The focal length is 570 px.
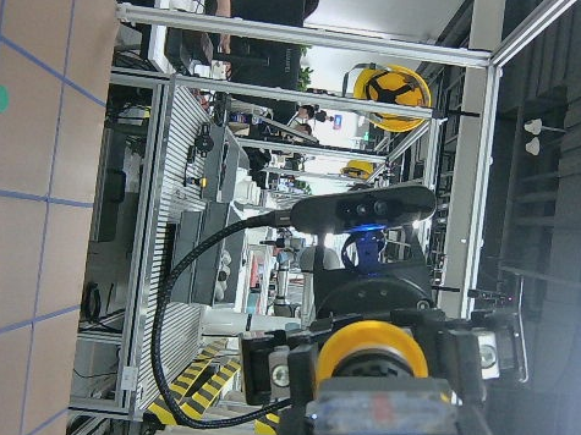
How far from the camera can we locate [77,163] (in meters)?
1.261

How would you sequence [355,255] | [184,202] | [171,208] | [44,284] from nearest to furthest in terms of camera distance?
[355,255] → [44,284] → [171,208] → [184,202]

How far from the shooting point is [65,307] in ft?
4.188

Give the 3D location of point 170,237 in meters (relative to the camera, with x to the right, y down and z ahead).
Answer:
(-0.437, 0.075, 2.113)

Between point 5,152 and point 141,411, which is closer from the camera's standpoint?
point 5,152

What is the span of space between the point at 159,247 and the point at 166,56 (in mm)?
671

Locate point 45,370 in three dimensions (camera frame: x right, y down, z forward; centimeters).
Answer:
(-50.7, 32.0, 120.9)

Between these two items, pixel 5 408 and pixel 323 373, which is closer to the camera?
pixel 323 373

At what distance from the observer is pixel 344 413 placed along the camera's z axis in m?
0.135

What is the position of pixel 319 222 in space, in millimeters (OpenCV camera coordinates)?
(17, 3, 330)

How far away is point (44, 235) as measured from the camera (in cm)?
114.7

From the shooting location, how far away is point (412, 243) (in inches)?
14.01

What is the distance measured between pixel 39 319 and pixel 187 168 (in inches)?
47.01

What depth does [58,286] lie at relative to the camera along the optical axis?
1.230 metres

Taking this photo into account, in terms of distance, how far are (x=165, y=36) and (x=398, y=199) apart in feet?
6.119

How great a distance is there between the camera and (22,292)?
3.552 feet

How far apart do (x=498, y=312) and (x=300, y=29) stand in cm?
127.2

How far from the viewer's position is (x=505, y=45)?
50.14 inches

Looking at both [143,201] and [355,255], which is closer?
[355,255]

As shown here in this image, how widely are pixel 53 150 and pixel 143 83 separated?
2.906 feet

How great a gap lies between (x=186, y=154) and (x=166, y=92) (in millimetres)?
331

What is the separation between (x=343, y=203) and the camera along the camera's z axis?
334 millimetres

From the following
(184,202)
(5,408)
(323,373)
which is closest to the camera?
(323,373)
